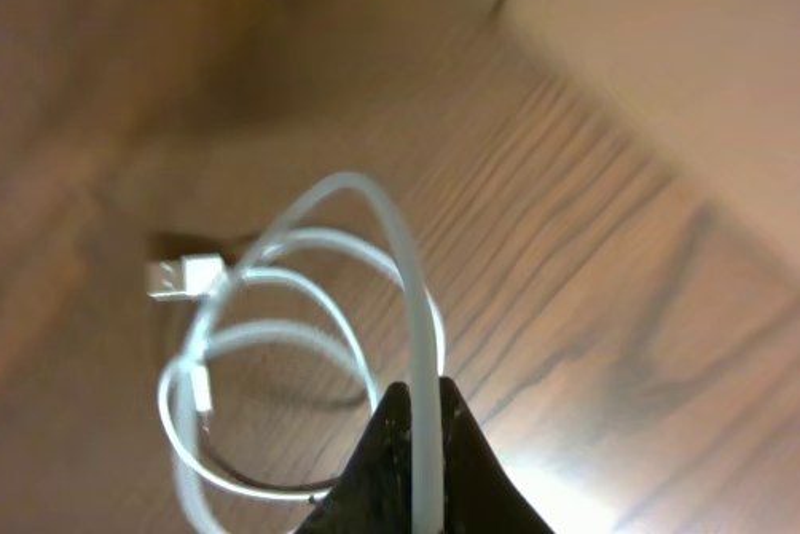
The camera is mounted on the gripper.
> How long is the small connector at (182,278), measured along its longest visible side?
3.0 centimetres
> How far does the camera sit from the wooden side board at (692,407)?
22.8 centimetres
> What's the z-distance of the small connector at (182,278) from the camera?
20.4 centimetres
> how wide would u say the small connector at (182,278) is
1.6 centimetres
